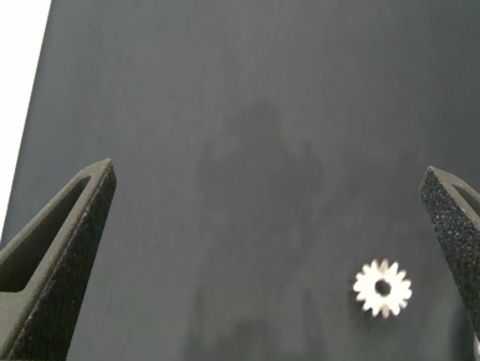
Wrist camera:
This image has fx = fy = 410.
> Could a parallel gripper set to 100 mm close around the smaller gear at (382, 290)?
yes
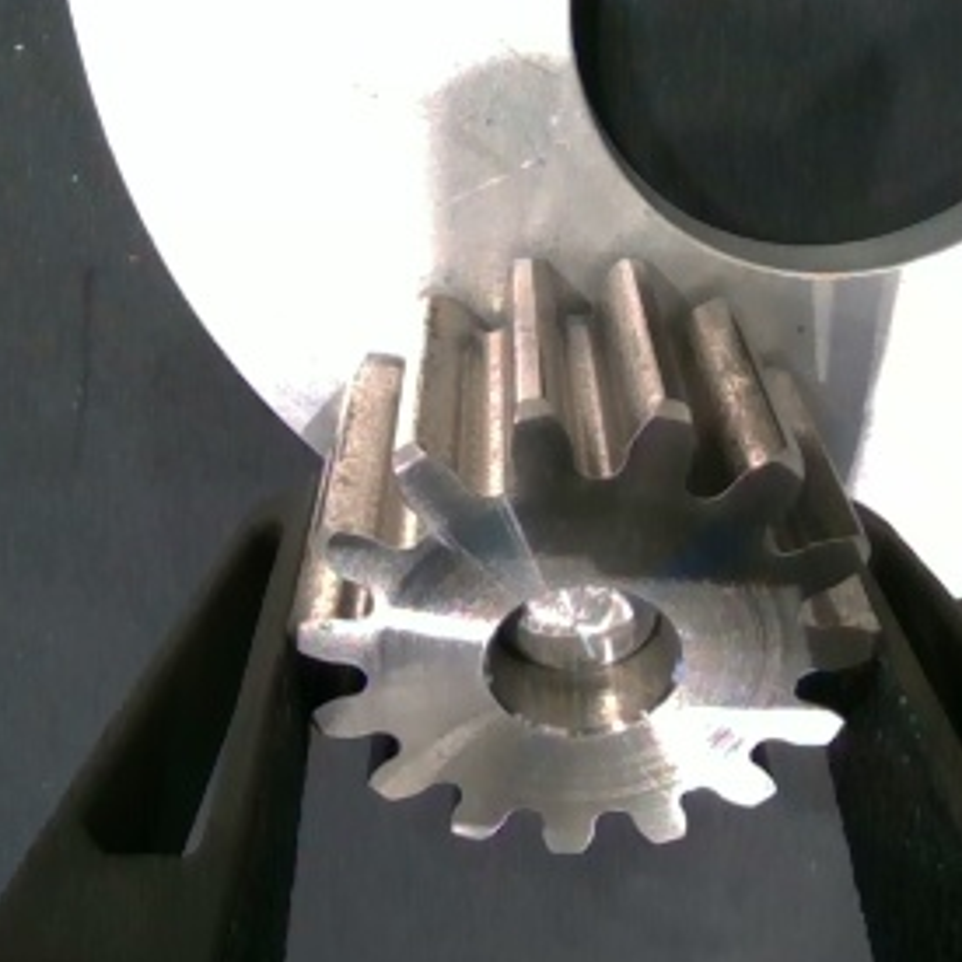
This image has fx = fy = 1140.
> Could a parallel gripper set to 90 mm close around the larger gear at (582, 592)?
yes
